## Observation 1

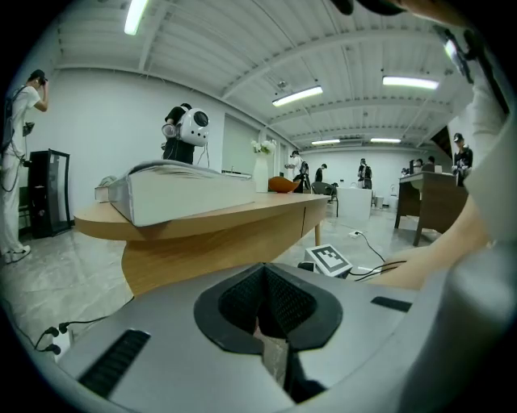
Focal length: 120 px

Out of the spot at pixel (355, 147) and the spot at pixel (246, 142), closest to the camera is the spot at pixel (246, 142).
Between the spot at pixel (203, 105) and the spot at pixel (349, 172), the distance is 19.2 ft.
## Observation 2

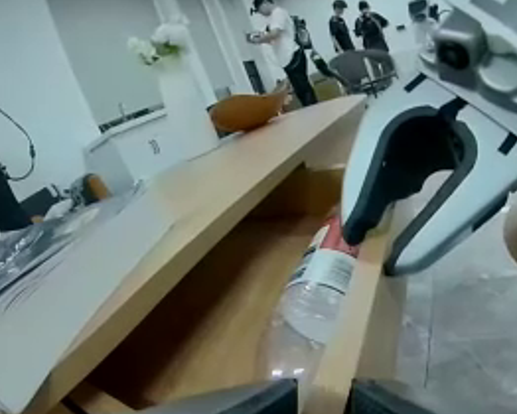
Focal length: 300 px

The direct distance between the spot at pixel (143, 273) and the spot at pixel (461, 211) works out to 0.6 ft.
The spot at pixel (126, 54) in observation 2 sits 10.2 ft from the camera.
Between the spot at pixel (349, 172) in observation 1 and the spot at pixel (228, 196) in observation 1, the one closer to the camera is the spot at pixel (228, 196) in observation 1.
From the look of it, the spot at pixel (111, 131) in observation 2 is 7.4 ft from the camera.
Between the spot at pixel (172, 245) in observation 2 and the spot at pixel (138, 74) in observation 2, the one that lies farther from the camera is the spot at pixel (138, 74) in observation 2.
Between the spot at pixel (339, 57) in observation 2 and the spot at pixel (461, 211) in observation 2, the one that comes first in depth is the spot at pixel (461, 211) in observation 2.
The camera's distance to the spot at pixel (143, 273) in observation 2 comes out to 0.6 ft.
